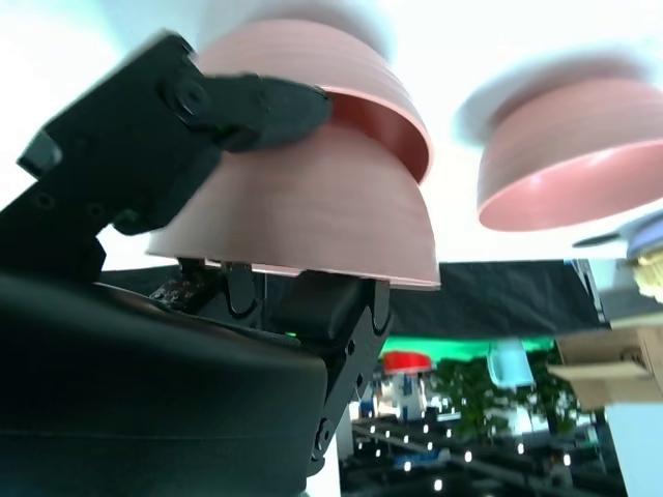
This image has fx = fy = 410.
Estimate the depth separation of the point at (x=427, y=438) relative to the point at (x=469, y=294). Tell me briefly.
Depth difference is 511cm.
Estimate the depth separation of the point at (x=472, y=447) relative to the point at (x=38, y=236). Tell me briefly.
Depth difference is 543cm.
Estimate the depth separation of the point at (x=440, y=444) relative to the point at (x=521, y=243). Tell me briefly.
Depth difference is 531cm.
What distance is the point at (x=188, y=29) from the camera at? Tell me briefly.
Roughly 17cm.
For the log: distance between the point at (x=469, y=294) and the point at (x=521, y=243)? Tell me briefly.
Around 31cm, point to point.
